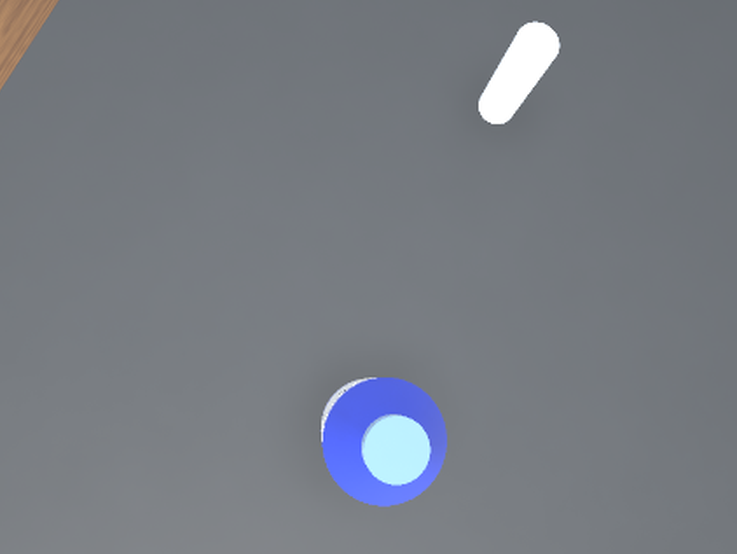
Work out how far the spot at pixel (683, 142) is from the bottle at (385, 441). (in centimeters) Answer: 36.4 centimetres.
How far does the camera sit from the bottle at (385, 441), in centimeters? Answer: 25.7 centimetres.
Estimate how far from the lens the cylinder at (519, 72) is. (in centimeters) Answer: 37.6 centimetres.
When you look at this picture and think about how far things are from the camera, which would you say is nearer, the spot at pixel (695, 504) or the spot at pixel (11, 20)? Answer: The spot at pixel (695, 504).
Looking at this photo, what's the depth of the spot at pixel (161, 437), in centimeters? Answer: 38.5 centimetres.
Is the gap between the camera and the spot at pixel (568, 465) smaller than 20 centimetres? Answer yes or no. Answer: No.
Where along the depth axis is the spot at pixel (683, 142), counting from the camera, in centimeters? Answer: 45.8 centimetres.
